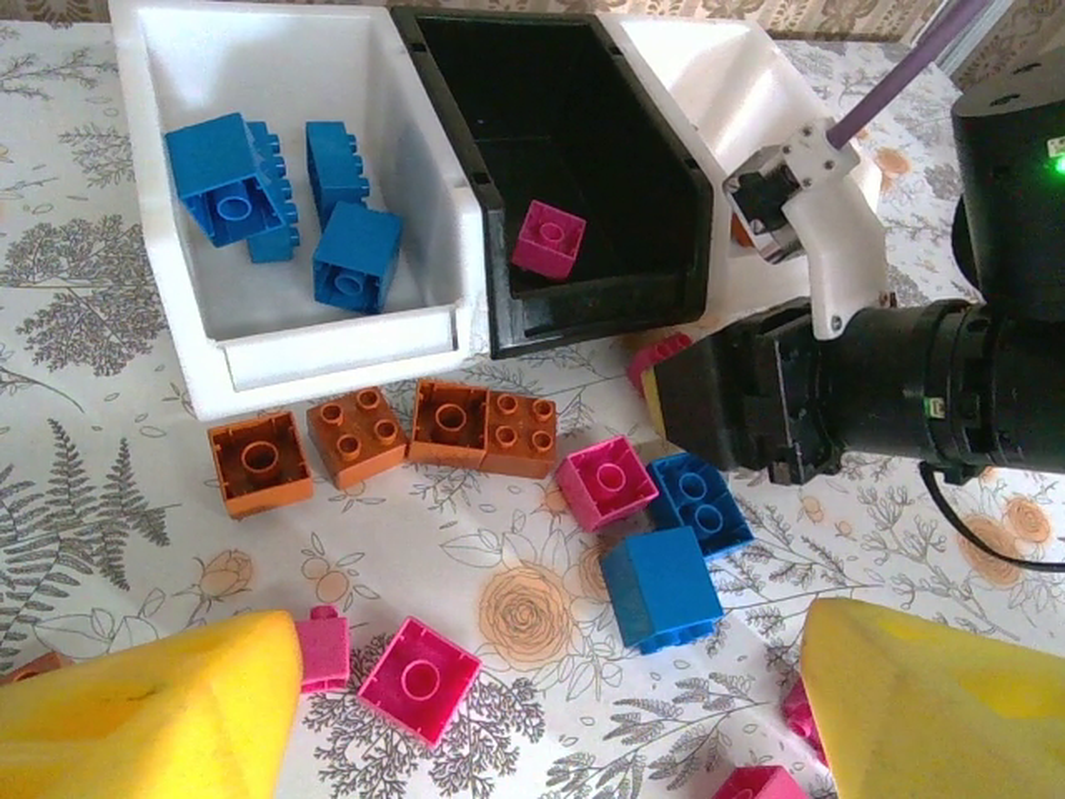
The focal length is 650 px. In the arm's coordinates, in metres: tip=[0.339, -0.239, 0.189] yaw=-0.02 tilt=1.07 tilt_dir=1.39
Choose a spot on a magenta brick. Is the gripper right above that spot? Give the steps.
Magenta brick: at (416, 679)
Where the gripper would land: (426, 750)
Gap right in the image ≈ -0.005 m
Gap up in the image ≈ 0.022 m
Image right, in the arm's axes = (cos(yaw), sin(yaw)) = (cos(-0.02), sin(-0.02)) = (1.000, -0.020)
Image up, in the arm's axes = (-sin(yaw), cos(yaw)) = (0.020, 1.000)
Move = gap right · image right + gap up · image up = -0.005 · (1.000, -0.020) + 0.022 · (0.020, 1.000) = (-0.005, 0.022) m
Target = tip + move = (0.339, -0.239) + (-0.005, 0.022) = (0.334, -0.217) m
Distance to move = √((-0.005)² + 0.022²) = 0.023 m
Lined up (within 0.02 m)? 0.023 ≥ 0.02, so no
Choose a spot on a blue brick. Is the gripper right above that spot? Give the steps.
Blue brick: at (661, 588)
Where the gripper would land: (426, 750)
Gap right in the image ≈ 0.084 m
Gap up in the image ≈ 0.057 m
Image right, in the arm's axes = (cos(yaw), sin(yaw)) = (cos(-0.02), sin(-0.02)) = (1.000, -0.020)
Image up, in the arm's axes = (-sin(yaw), cos(yaw)) = (0.020, 1.000)
Move = gap right · image right + gap up · image up = 0.084 · (1.000, -0.020) + 0.057 · (0.020, 1.000) = (0.085, 0.055) m
Target = tip + move = (0.339, -0.239) + (0.085, 0.055) = (0.424, -0.184) m
Distance to move = √(0.085² + 0.055²) = 0.101 m
Lined up (within 0.02 m)? 0.101 ≥ 0.02, so no
